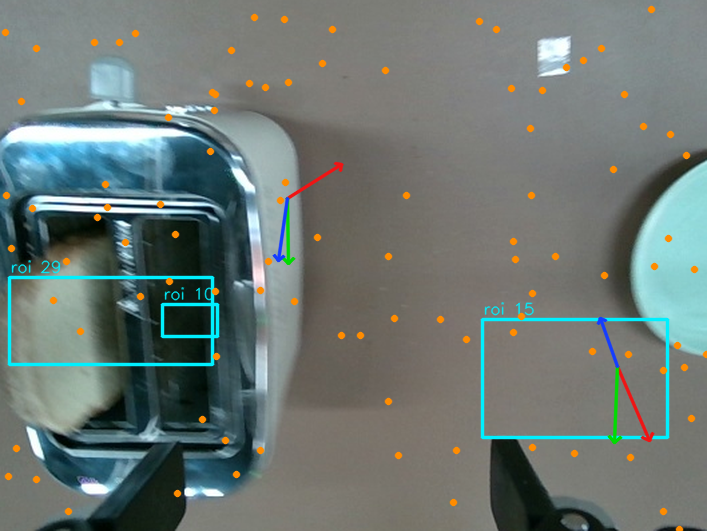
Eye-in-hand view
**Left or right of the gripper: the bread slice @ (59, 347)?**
left

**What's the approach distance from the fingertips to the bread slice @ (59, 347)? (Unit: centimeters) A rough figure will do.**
11 cm

